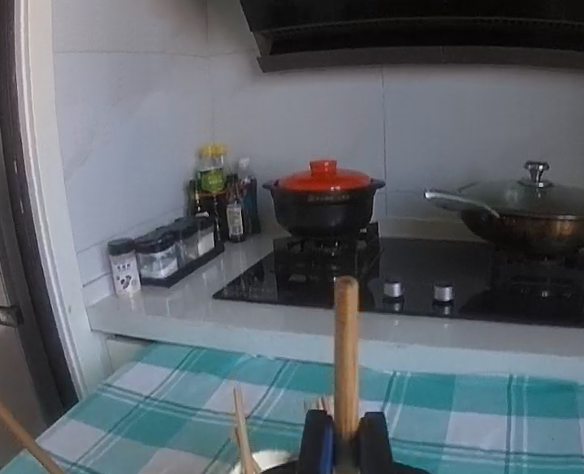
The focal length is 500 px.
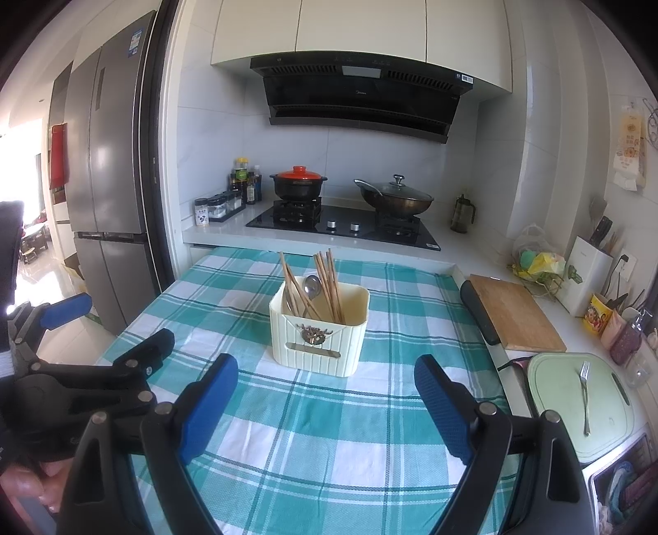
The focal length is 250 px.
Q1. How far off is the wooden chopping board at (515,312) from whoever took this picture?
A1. ~51.3 cm

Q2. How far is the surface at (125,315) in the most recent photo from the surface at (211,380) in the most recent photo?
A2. ~155.1 cm

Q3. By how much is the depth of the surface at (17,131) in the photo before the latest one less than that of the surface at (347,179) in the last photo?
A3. 45.3 cm

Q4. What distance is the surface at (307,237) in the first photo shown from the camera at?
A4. ~102.2 cm

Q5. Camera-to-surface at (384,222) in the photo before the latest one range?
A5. ~127.5 cm

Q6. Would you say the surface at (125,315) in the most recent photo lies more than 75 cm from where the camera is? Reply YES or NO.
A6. YES

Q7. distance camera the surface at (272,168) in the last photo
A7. ~127.2 cm

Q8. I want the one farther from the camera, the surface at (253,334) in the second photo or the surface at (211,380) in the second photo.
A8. the surface at (253,334) in the second photo

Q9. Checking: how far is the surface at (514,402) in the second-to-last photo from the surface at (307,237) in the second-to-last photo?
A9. ~54.1 cm

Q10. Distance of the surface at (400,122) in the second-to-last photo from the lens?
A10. ~120.1 cm

